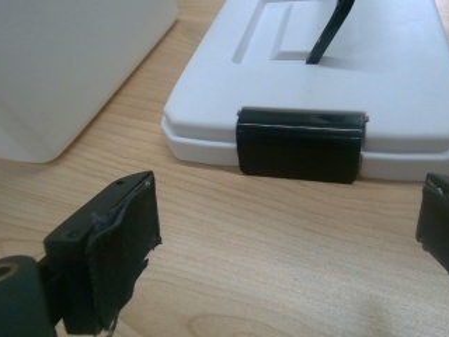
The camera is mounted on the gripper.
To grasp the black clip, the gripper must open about 39 mm.
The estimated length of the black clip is 66 mm.
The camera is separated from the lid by 180 mm.
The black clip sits 164 mm from the camera.
